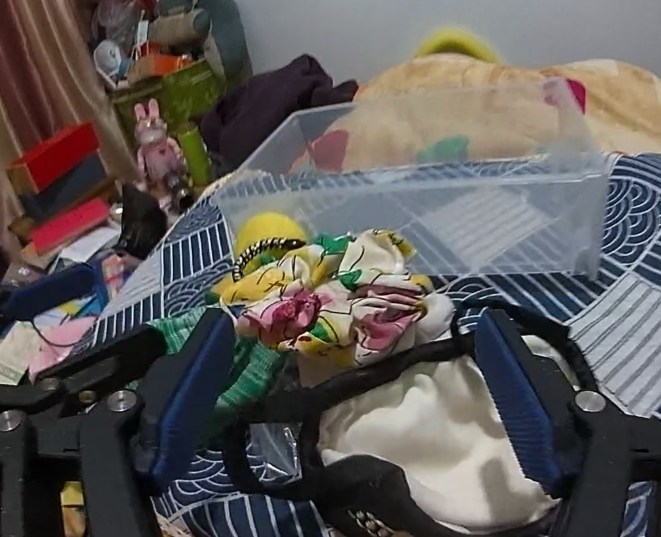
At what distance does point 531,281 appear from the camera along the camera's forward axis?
0.240 m

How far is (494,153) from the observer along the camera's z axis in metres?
0.353

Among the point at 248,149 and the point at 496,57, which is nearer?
the point at 248,149

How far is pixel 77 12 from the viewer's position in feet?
4.968

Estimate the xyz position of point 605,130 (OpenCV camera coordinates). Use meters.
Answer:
(0.459, -0.217, 0.564)

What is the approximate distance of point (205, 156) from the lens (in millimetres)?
1110

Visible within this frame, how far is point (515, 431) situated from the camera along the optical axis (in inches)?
3.34

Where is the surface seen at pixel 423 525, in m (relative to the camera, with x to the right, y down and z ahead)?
(0.029, 0.087, 0.120)

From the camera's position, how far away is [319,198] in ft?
0.821

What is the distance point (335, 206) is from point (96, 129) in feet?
5.932

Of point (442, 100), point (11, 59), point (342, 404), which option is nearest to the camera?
point (342, 404)

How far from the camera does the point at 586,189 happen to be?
0.613 ft

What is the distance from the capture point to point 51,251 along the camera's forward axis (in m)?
0.831

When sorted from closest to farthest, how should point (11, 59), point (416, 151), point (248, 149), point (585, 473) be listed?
1. point (585, 473)
2. point (416, 151)
3. point (248, 149)
4. point (11, 59)

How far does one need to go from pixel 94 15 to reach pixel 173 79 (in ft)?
2.598

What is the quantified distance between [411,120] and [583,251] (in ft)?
0.679

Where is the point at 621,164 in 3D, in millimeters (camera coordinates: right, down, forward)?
(234, -77, 272)

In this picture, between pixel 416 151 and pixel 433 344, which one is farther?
pixel 416 151

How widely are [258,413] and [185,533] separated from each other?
0.115 meters

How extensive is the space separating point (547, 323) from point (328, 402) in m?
0.095

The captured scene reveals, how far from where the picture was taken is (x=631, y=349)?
17.9 cm

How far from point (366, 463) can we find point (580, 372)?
0.103 metres

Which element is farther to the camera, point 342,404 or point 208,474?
point 208,474
